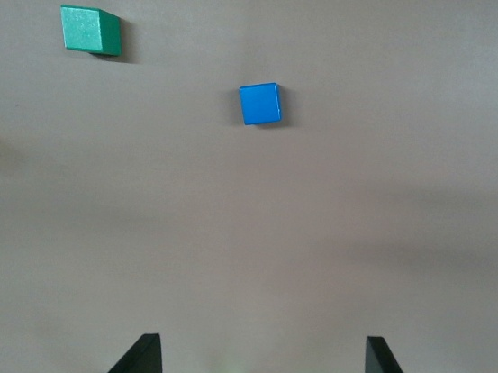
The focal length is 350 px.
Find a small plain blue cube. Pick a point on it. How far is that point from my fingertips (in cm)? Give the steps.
Where the fingertips would meet: at (267, 344), depth ≈ 16.4 cm
Small plain blue cube: at (258, 98), depth ≈ 46.1 cm
Ahead = object depth - fingertip depth = 46.1 - 16.4 = 29.7 cm
Right of the fingertips ≈ -3.1 cm
Down from the fingertips ≈ -21.7 cm
Straight-line distance = √(ahead² + right² + down²) = √(29.7² + (-3.1)² + (-21.7)²) = 36.9 cm
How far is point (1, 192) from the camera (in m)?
0.552
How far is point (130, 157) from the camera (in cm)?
53.2
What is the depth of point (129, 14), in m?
0.470
